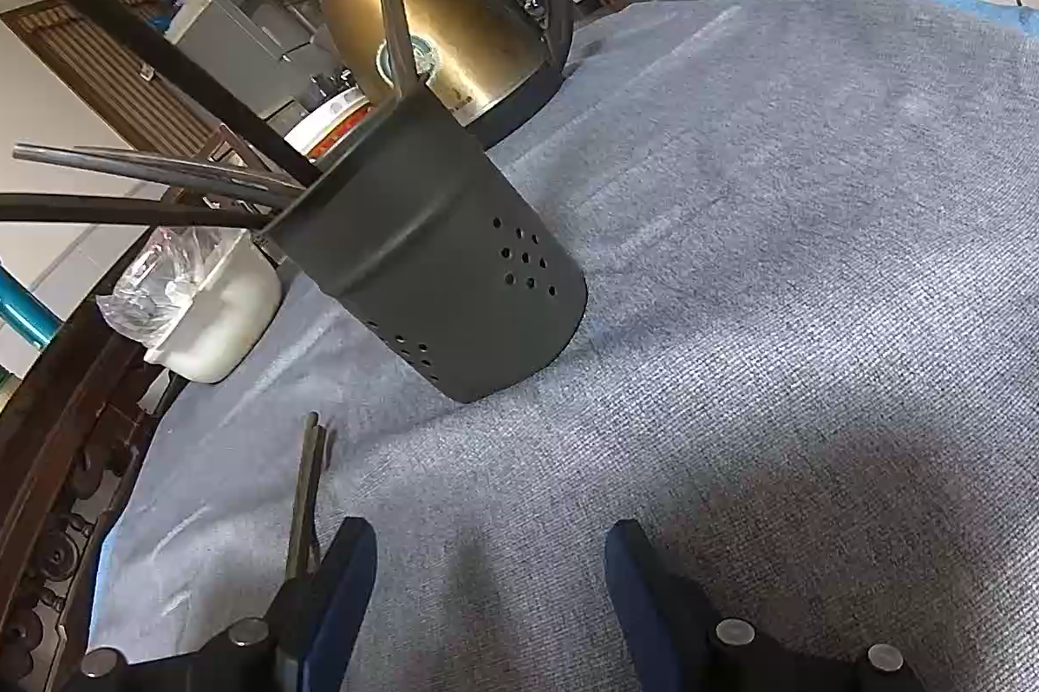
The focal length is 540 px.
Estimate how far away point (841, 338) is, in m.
0.115
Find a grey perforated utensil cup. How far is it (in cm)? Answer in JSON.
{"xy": [411, 229], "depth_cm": 15.0}
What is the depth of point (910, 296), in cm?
10.6
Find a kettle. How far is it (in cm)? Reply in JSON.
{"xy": [483, 56], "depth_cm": 35.8}
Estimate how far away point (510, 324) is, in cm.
17.6
